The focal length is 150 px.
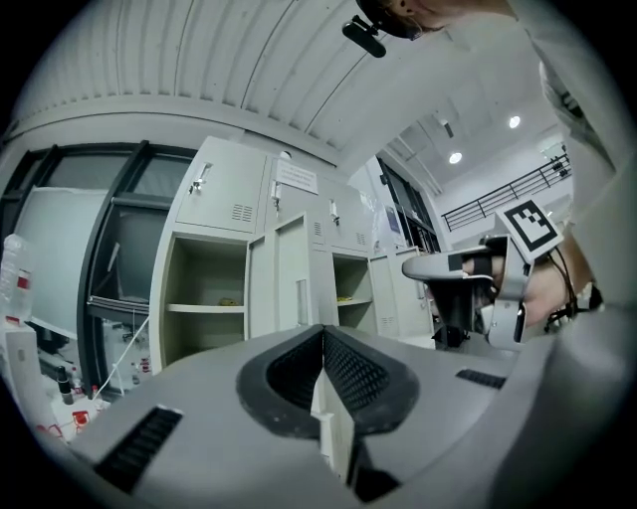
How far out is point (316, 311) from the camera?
0.875 ft

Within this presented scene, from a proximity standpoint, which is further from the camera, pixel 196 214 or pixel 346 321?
pixel 346 321

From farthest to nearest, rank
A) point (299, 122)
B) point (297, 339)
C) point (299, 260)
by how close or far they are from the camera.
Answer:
point (299, 122) > point (299, 260) > point (297, 339)

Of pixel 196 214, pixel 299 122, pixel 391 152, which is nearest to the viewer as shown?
pixel 196 214

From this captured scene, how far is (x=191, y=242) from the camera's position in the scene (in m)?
0.408

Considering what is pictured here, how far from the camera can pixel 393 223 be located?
6.704ft

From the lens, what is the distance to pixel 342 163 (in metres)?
1.610

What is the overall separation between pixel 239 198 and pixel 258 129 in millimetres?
1249

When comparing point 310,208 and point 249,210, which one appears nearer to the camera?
point 249,210

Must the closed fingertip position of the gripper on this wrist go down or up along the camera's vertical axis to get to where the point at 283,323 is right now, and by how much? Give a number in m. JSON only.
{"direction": "down", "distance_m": 0.105}

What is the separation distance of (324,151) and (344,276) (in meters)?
1.480

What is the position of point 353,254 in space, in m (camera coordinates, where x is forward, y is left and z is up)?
(0.715, -0.162, -0.004)

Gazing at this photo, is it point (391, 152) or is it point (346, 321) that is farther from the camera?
point (391, 152)

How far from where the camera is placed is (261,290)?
420 mm

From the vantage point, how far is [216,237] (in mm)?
411

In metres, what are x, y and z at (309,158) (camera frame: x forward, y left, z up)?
(1.492, 0.122, 1.043)

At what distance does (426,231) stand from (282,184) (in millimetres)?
4760

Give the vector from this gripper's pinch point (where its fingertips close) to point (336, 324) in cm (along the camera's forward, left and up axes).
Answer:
(42.8, -5.6, -21.9)

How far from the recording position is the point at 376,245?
0.854m

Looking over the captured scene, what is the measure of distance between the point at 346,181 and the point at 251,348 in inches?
76.45

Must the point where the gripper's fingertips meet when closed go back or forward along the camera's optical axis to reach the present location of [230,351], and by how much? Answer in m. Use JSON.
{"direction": "back", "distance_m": 0.045}

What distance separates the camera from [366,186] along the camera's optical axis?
1.976 metres

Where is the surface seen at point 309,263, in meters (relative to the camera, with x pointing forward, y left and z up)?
(0.292, 0.022, -0.021)

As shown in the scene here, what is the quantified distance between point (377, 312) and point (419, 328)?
212 mm

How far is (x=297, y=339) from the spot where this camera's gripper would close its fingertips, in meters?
0.032

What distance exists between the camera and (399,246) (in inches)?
75.36

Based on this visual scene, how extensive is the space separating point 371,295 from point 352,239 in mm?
316
